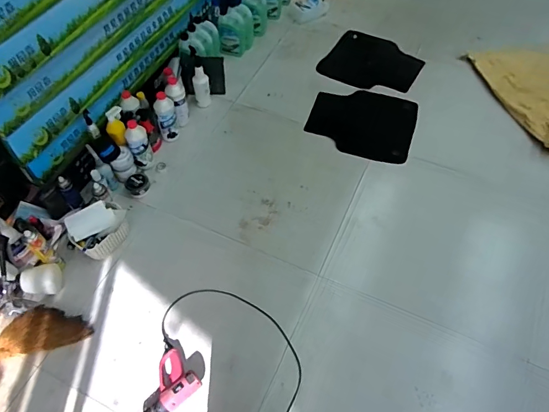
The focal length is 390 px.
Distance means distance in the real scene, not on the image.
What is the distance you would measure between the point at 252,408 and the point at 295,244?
26.02 inches

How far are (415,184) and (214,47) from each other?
1272mm

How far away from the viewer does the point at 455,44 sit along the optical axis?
246.2 centimetres

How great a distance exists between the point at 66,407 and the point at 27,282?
483mm

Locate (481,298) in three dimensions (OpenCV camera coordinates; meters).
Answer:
(0.783, 0.359, 1.535)

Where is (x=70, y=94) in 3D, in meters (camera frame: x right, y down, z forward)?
(-0.834, -0.447, 1.577)

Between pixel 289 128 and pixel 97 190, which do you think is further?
pixel 289 128

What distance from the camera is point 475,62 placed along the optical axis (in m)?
2.272

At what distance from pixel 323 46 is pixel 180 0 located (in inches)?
34.06

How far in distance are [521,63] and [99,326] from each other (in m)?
2.338

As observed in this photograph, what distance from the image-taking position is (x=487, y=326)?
144.6cm

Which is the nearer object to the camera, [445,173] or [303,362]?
[303,362]

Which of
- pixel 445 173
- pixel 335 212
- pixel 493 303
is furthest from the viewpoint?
pixel 445 173

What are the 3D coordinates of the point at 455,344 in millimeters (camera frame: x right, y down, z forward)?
(640, 500, 1413)

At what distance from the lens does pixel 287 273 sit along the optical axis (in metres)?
1.521

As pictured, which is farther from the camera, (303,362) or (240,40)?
(240,40)

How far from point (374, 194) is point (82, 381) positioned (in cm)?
141.2

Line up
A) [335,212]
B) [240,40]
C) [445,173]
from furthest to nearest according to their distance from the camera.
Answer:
1. [240,40]
2. [445,173]
3. [335,212]

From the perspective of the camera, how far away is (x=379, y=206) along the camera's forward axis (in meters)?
1.790

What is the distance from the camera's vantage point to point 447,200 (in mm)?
1916

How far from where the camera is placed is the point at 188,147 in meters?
1.969

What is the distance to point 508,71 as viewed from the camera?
2190mm

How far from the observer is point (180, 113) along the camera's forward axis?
2053mm
